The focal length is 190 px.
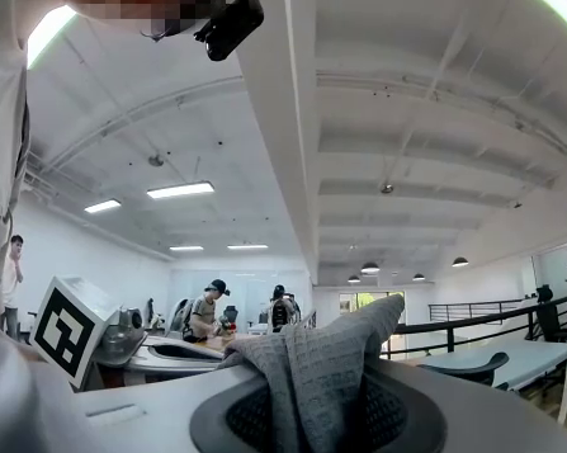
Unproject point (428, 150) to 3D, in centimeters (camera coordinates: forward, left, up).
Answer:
(253.7, -228.1, 134.1)

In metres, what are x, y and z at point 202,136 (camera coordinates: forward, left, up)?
(2.863, 1.266, 1.385)

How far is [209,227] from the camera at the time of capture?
6088 millimetres

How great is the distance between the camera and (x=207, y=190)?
2.790m

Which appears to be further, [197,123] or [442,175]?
[442,175]

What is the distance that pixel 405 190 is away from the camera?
3741 mm

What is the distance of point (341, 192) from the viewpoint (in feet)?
12.825

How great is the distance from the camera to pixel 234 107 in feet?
7.849

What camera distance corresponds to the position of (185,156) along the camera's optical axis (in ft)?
10.668

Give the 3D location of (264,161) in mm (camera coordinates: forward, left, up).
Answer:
(3400, 350, 1136)

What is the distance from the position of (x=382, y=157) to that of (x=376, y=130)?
672 millimetres

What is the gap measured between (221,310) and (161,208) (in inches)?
134.27

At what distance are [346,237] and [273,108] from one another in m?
5.466

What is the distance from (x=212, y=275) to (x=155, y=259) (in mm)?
2290

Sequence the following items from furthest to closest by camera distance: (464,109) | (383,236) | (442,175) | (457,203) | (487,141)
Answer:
(383,236) > (457,203) > (442,175) > (487,141) > (464,109)

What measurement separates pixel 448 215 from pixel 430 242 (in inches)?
58.55

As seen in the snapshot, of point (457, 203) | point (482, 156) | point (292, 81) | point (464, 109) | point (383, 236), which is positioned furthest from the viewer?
point (383, 236)

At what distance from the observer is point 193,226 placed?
236.17 inches

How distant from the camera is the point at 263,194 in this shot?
171.58 inches

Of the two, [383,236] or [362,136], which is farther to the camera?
[383,236]

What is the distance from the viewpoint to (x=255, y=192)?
14.019 ft

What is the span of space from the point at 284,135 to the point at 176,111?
7.388 feet

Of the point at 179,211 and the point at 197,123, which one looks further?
the point at 179,211
